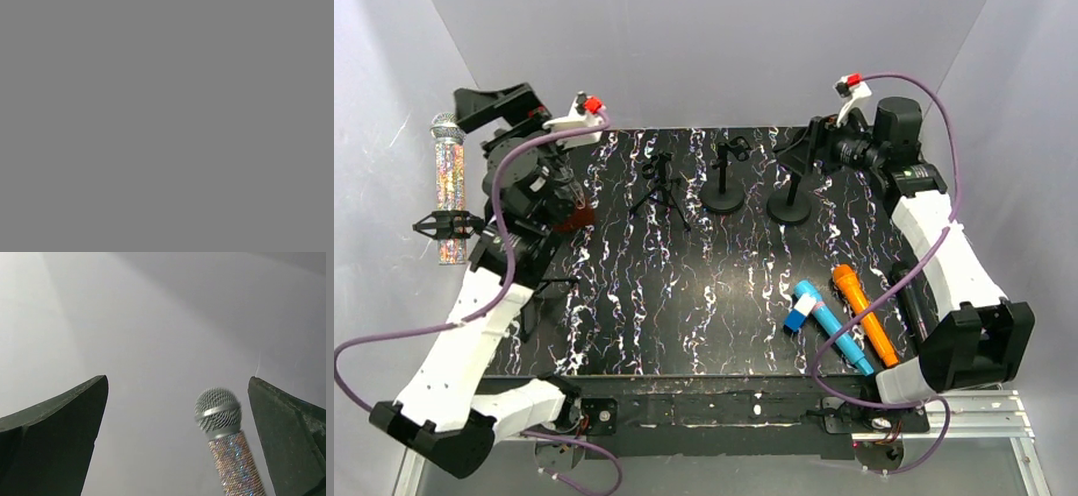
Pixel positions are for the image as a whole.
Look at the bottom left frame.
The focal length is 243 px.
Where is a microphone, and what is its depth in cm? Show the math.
Pixel: (227, 447)
Endpoints: (210, 450), (247, 439)
Span in the image = √((247 − 210)² + (450 − 439)²) = 39 px
True span ≈ 3.7 cm
Depth = focal length × true span ÷ span in the image = 243 × 3.7 ÷ 39 = 23.1 cm
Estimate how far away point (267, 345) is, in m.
0.522
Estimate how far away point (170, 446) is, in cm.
42.2
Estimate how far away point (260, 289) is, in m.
0.572
